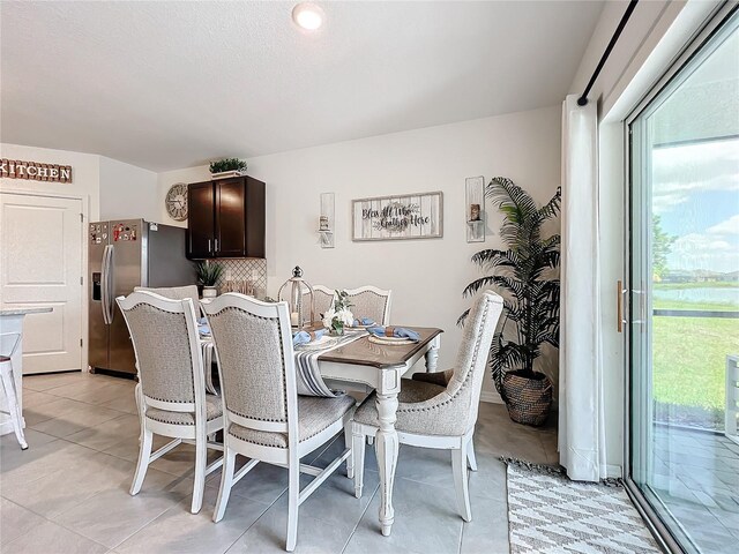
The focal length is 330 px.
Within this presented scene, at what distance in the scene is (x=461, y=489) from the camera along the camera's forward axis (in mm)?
1551

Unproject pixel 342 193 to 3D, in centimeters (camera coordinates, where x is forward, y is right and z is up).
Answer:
(374, -31, 94)

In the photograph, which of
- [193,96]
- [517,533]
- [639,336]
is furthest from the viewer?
[193,96]

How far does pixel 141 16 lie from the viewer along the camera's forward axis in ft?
6.26

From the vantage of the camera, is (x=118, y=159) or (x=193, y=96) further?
(x=118, y=159)

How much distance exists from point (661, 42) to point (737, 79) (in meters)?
0.30

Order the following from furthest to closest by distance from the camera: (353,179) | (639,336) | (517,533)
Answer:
(353,179) > (639,336) > (517,533)

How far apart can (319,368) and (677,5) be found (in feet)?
6.34

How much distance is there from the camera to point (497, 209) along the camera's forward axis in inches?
122

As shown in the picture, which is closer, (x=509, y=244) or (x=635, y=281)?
(x=635, y=281)

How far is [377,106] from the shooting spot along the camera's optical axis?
2.96 m

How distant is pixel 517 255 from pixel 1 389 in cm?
409

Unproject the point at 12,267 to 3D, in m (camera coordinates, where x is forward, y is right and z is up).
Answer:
(3.82, -4.12, 0.11)

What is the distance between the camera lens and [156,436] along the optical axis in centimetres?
245

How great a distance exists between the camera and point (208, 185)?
405cm

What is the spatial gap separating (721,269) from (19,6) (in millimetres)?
3599

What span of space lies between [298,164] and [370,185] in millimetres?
989

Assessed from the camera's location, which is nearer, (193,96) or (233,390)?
(233,390)

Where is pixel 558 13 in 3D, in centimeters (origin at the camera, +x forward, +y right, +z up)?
(187, 106, 149)

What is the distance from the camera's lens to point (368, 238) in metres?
3.59

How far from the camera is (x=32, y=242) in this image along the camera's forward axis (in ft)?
12.9

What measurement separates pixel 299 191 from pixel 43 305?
336 centimetres

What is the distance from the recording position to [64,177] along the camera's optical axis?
403cm
